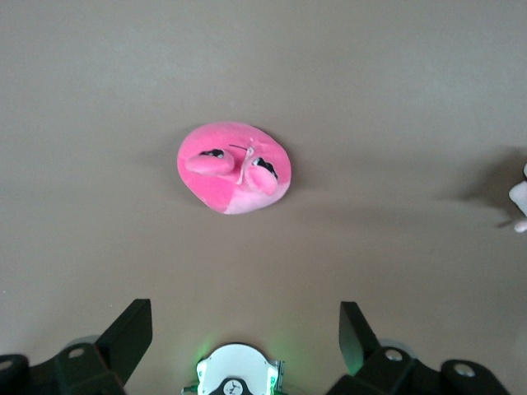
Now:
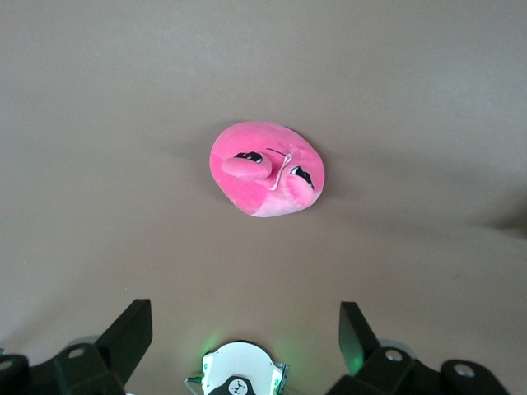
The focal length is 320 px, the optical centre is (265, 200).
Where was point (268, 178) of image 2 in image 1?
[231, 172]
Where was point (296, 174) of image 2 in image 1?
[258, 164]
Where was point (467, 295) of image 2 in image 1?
[444, 268]
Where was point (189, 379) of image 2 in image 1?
[185, 389]
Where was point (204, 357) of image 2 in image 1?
[198, 365]
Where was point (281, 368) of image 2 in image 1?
[276, 365]
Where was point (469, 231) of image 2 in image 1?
[437, 206]
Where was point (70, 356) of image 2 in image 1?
on the gripper
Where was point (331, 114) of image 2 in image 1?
[290, 108]
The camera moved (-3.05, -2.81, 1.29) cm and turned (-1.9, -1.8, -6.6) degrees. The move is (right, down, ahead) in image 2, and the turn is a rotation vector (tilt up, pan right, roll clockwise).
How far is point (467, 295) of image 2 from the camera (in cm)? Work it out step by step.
In image 1: (444, 268)
Lens distortion: small
Without the rotation = (444, 268) rotated by (1.9, 1.8, 6.6) degrees = (447, 279)
Shift in x = 447 - 467 = -20 px
Pixels from centre = 447 - 265 = 182 px
Depth = (focal length * move right - pixels from centre * move ahead) / shift = (320 * (-3.05) - 182 * 1.29) / (-20) = (-976 - 234.78) / (-20) = -1210.78 / (-20) = 60.5 cm
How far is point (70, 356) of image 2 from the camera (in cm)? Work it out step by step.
In image 1: it moves with the camera, so can't triangulate
Depth by eye ≈ 10.4 cm
